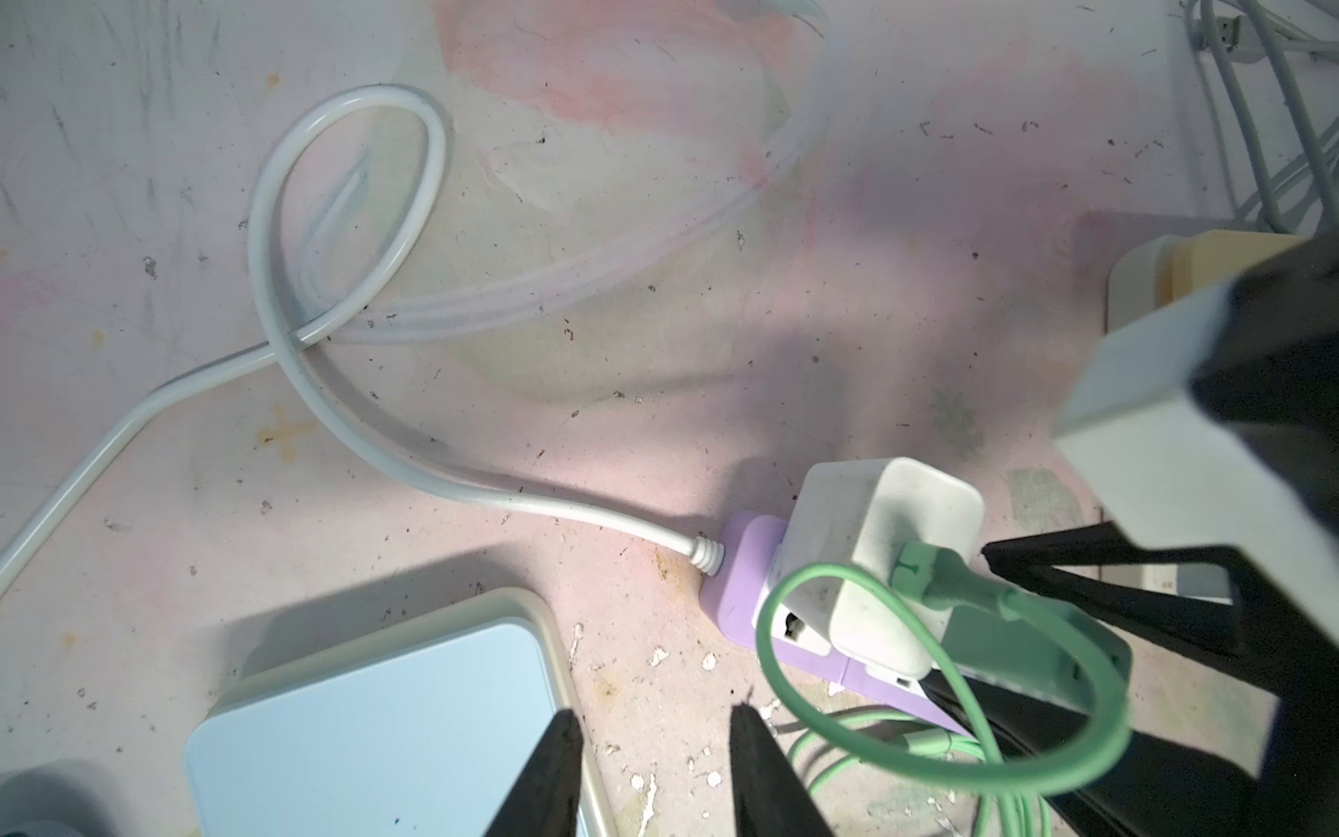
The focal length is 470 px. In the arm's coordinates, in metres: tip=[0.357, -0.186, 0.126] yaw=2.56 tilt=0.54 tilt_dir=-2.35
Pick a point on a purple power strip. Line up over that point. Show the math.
Purple power strip: at (750, 536)
Going straight down, the gripper lands at: (625, 587)
Error right in the image ~ 0.049 m
Error up in the image ~ 0.022 m
Image right, in the arm's axes = (cos(yaw), sin(yaw)) = (cos(2.56), sin(2.56)) = (-0.836, 0.549)
Image up, in the arm's axes = (-sin(yaw), cos(yaw)) = (-0.549, -0.836)
Move = error right * image right + error up * image up = 0.049 * (-0.836, 0.549) + 0.022 * (-0.549, -0.836) = (-0.053, 0.009) m
Target = tip + move = (0.357, -0.186) + (-0.053, 0.009) = (0.304, -0.177) m
Length of the move = sqrt((-0.053)**2 + 0.009**2) = 0.054 m
Lined up already (within 0.02 m)? 0.054 >= 0.02, so no
